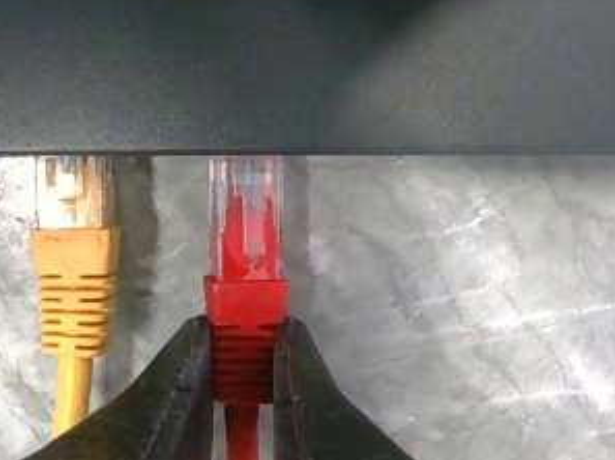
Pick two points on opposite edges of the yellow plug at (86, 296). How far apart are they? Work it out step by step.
Physical size ~ 1.2 cm
Edges: (40, 296), (112, 296)
Size in pixels = 112 - 40 = 72 px
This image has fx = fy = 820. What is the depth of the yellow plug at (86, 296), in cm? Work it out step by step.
Distance = focal length * physical size / size in pixels = 820 * 1.2 / 72 = 13.7 cm
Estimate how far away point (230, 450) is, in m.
0.143
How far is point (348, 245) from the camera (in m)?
0.151
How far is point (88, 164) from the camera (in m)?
0.133
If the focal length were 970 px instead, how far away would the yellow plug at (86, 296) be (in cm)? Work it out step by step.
Distance = focal length * physical size / size in pixels = 970 * 1.2 / 72 = 16.2 cm
